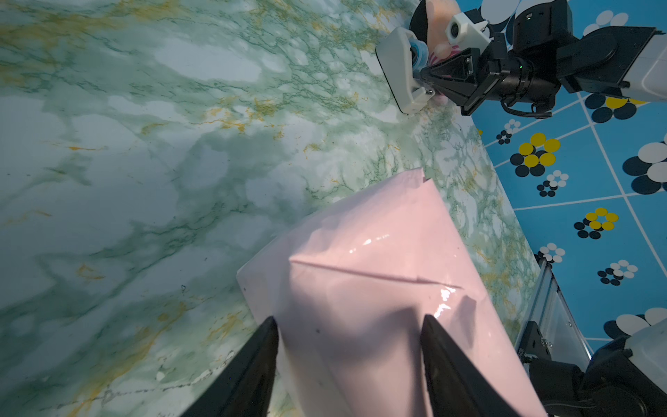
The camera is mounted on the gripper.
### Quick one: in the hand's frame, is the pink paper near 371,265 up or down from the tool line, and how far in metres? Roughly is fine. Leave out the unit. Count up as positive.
0.03

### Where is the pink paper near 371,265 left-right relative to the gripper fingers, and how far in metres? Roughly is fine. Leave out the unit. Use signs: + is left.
-0.01

